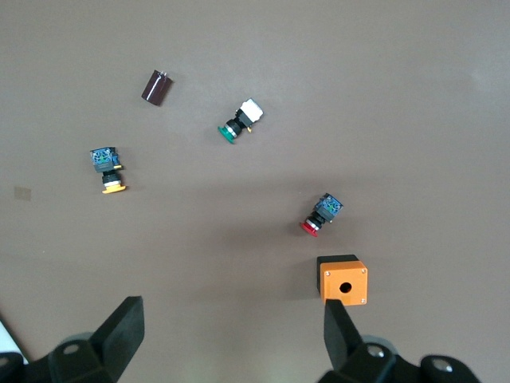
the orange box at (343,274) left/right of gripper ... right
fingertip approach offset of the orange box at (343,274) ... 36.3 centimetres
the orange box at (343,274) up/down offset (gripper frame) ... 12.7 centimetres down
